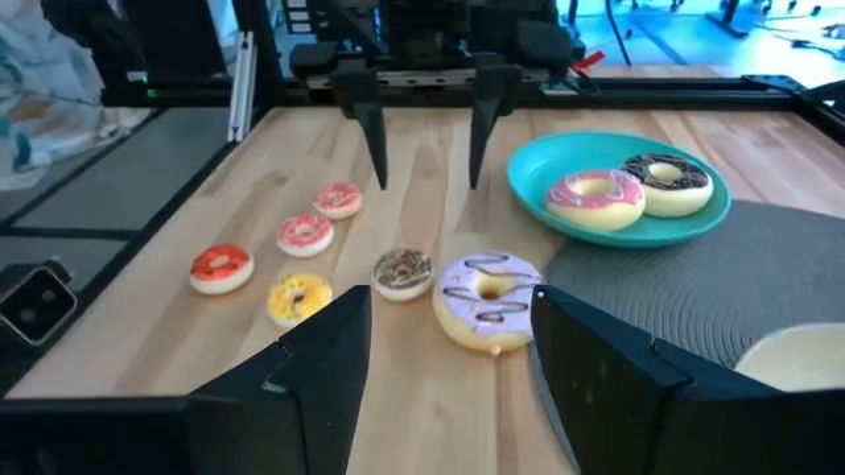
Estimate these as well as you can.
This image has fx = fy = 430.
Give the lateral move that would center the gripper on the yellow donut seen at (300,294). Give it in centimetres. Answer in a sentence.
The left-right offset of the yellow donut seen at (300,294) with respect to the end effector is 10.1 cm left.
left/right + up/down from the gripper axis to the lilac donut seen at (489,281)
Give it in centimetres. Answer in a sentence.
To center the lilac donut seen at (489,281) on the tool axis, the gripper moves 4.0 cm right and 8.8 cm down.
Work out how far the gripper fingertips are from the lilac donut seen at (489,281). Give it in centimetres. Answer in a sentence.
From the end effector fingertips to the lilac donut seen at (489,281) it is 21.1 cm.
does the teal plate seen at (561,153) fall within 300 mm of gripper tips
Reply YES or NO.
NO
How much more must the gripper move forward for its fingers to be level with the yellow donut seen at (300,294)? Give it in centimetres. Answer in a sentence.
Ignoring sideways offset, the yellow donut seen at (300,294) is ahead of the fingertips along the gripper's axis by 19.3 cm.
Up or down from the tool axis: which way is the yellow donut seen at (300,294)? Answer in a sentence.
For pointing at the yellow donut seen at (300,294), the required vertical shift in the gripper's frame is down.
